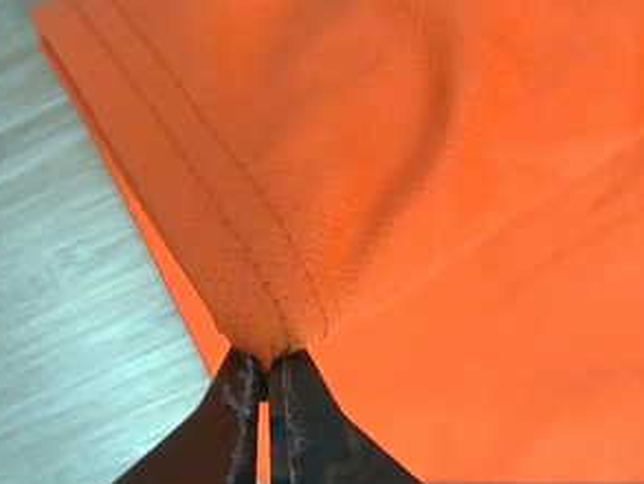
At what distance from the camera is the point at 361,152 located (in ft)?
0.539

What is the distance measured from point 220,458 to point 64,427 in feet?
0.532

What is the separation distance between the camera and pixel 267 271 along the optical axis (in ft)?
0.480

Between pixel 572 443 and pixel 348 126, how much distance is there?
0.450ft

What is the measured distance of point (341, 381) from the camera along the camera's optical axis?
0.776 ft

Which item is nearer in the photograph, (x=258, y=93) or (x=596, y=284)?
(x=258, y=93)

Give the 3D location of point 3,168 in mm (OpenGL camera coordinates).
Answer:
(-80, 18, -213)

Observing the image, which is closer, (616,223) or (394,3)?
(394,3)

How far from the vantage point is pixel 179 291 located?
22.8 centimetres

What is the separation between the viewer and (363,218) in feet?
0.521

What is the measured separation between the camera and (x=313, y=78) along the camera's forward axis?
0.171 metres

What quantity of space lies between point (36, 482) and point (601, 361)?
0.544 ft

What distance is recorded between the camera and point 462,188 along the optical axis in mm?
176

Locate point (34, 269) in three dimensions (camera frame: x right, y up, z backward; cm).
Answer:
(-7.5, -0.7, -22.3)

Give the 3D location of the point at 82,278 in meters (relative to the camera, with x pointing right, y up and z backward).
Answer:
(-0.063, -0.010, -0.226)

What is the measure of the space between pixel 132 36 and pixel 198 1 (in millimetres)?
16

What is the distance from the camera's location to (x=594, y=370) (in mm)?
250

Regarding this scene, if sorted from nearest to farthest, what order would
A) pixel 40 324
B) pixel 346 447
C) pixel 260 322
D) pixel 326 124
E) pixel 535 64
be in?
pixel 346 447
pixel 260 322
pixel 326 124
pixel 535 64
pixel 40 324

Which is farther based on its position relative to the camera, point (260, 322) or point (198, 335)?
point (198, 335)

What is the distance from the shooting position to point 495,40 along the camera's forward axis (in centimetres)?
18.2

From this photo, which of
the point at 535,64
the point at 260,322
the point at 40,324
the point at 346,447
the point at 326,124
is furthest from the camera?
the point at 40,324

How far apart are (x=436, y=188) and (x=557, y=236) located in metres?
0.081

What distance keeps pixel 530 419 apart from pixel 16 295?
0.483ft
